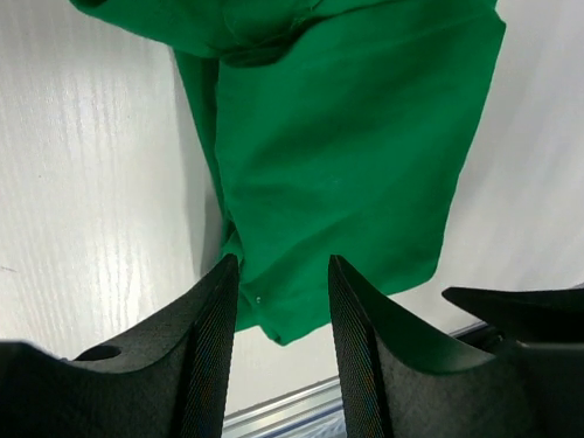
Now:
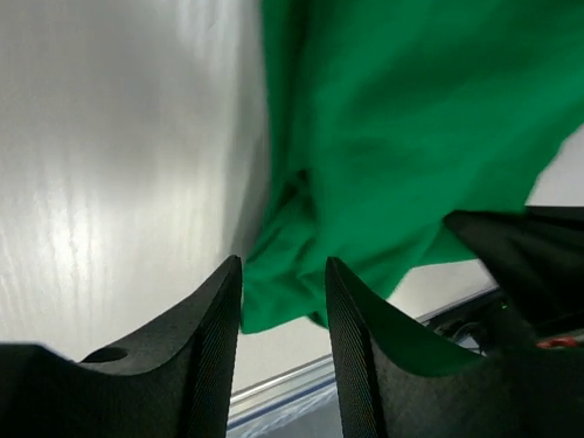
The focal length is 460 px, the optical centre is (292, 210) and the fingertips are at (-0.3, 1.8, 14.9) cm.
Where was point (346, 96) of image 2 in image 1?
[247, 155]
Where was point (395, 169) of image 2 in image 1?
[301, 204]
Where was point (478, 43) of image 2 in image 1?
[338, 115]
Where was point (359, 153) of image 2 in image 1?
[267, 195]
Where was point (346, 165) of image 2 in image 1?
[259, 201]
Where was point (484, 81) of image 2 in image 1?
[347, 140]
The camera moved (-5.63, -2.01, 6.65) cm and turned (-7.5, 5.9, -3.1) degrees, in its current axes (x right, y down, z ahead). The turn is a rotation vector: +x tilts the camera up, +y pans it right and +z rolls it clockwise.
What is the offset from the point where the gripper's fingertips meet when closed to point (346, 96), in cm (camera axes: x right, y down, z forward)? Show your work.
In image 1: (247, 155)
Lens distortion: small
Corrected for the turn = (247, 155) rotated by (7.5, -5.9, 3.1) degrees = (202, 87)
Parallax in x = 202 - 346 = -144 px
Pixels from centre = 202 - 292 = -90 px
Depth = (focal length * move right - pixels from centre * move ahead) / parallax = (460 * (-5.63) - (-90) * 6.65) / (-144) = (-2589.8 - (-598.5)) / (-144) = -1991.3 / (-144) = 13.8 cm
Right of the camera = (x - centre x) * depth / focal length = (346 - 292) * 13.8 / 460 = 1.6 cm
Down from the camera = (y - centre y) * depth / focal length = (96 - 210) * 13.8 / 460 = -3.4 cm
From the fingertips = (right, down, depth) - fingertips = (1.6, -3.4, 13.8) - (-0.3, 1.8, 14.9) = (1.9, -5.2, -1.1) cm
Between the fingers? no
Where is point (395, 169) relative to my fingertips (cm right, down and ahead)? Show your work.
In image 1: (301, 204)
Lens distortion: small
Corrected for the turn = (301, 204) rotated by (7.5, -5.9, 3.1) degrees = (255, 142)
Parallax in x = 255 - 395 = -140 px
Pixels from centre = 255 - 292 = -37 px
Depth = (focal length * move right - pixels from centre * move ahead) / parallax = (460 * (-5.63) - (-37) * 6.65) / (-140) = (-2589.8 - (-246.05)) / (-140) = -2343.75 / (-140) = 16.7 cm
Right of the camera = (x - centre x) * depth / focal length = (395 - 292) * 16.7 / 460 = 3.7 cm
Down from the camera = (y - centre y) * depth / focal length = (169 - 210) * 16.7 / 460 = -1.5 cm
From the fingertips = (right, down, depth) - fingertips = (3.7, -1.5, 16.7) - (-0.3, 1.8, 14.9) = (4.0, -3.3, 1.8) cm
Between the fingers? no
